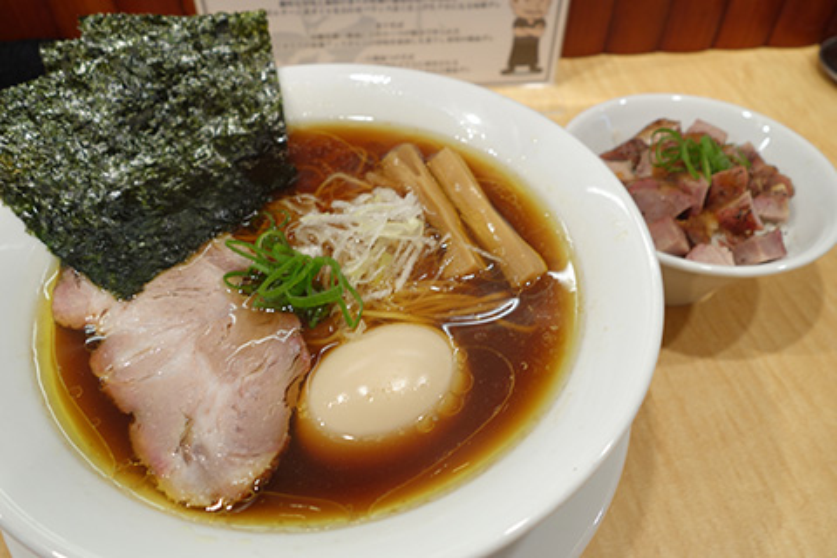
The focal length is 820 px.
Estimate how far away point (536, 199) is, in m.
0.31
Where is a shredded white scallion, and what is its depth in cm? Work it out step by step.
Pixel: (367, 238)
Opposite edges: (295, 222), (436, 248)
Size in pixels = √((436 - 295)² + (248 - 222)²) = 143 px
Actual size ≈ 5.2 cm
Distance from the camera = focal length · actual size / size in pixels = 820 · 5.2 / 143 = 29.8 cm
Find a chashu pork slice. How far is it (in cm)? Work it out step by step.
Pixel: (192, 374)
Opposite edges: (74, 272), (262, 478)
Size in pixels = √((262 - 74)² + (478 - 272)²) = 279 px
Actual size ≈ 9.0 cm
Distance from the camera = focal length · actual size / size in pixels = 820 · 9.0 / 279 = 26.5 cm
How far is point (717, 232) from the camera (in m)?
0.34
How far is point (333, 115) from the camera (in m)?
0.35
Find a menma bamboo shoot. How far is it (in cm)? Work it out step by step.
Pixel: (485, 220)
Opposite edges: (436, 154), (532, 279)
Size in pixels = √((532 - 436)² + (279 - 154)²) = 158 px
Actual size ≈ 6.0 cm
Distance from the camera = focal length · actual size / size in pixels = 820 · 6.0 / 158 = 31.1 cm
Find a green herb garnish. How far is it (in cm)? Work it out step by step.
Pixel: (292, 279)
Opposite edges: (227, 246), (361, 313)
Size in pixels = √((361 - 227)² + (313 - 246)²) = 150 px
Actual size ≈ 5.1 cm
Distance from the camera = focal length · actual size / size in pixels = 820 · 5.1 / 150 = 27.9 cm
